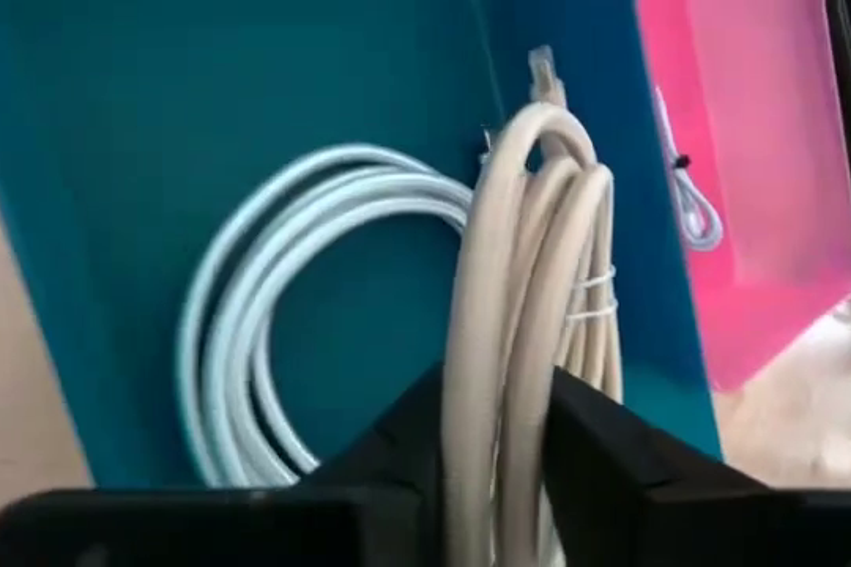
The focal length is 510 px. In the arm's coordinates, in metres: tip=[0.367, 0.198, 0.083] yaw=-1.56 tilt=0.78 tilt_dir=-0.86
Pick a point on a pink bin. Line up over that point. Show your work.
Pink bin: at (743, 71)
Spot straight below the gripper: (333, 367)
Offset right in the picture ≈ 0.257 m
Offset up in the picture ≈ 0.178 m
Picture right, in the arm's axes = (cos(yaw), sin(yaw)) = (cos(-1.56), sin(-1.56)) = (0.011, -1.000)
Picture up, in the arm's axes = (-sin(yaw), cos(yaw)) = (1.000, 0.011)
Move = offset right * picture right + offset up * picture up = 0.257 * (0.011, -1.000) + 0.178 * (1.000, 0.011) = (0.181, -0.255) m
Goal = tip + move = (0.367, 0.198) + (0.181, -0.255) = (0.548, -0.057) m
Distance to move = sqrt(0.181^2 + (-0.255)^2) = 0.313 m
Lined up to begin with (within 0.02 m)? 0.313 >= 0.02, so no
